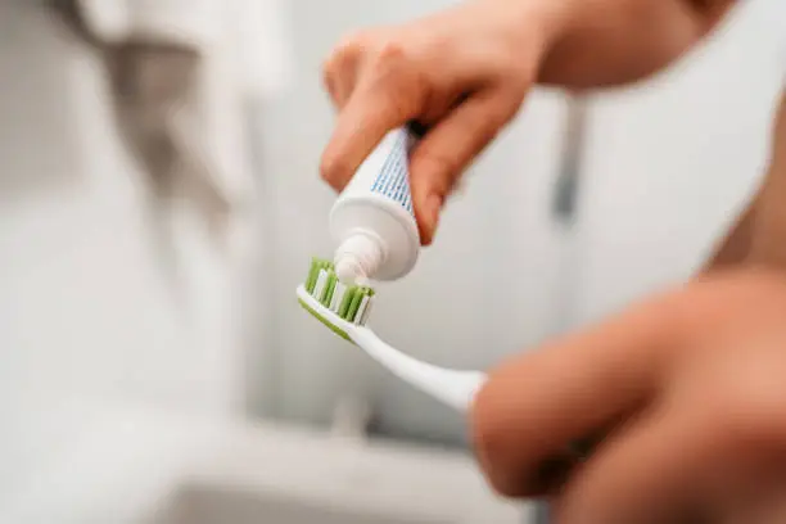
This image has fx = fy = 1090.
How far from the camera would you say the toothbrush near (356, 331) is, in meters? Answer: 0.410
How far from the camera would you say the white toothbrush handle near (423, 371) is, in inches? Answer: 14.9
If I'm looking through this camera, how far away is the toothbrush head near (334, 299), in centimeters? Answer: 42.1
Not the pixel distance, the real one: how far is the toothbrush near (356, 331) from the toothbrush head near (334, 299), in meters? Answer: 0.019
